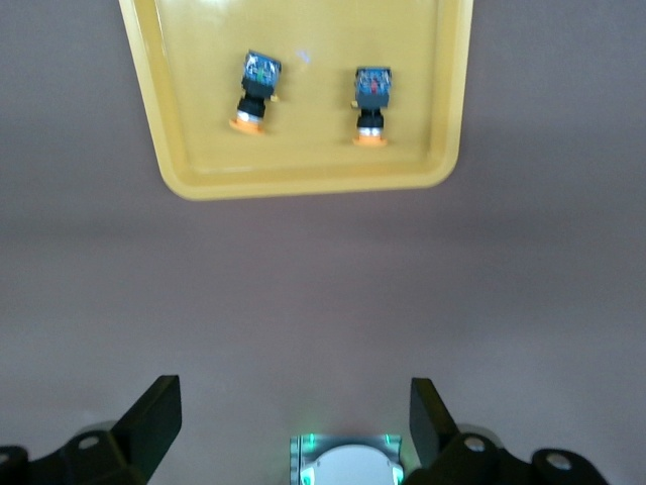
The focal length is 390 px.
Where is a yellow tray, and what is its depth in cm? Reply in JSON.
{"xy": [303, 178], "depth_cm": 45.2}
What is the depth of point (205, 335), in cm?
57.0
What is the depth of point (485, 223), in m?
0.502
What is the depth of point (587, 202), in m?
0.493
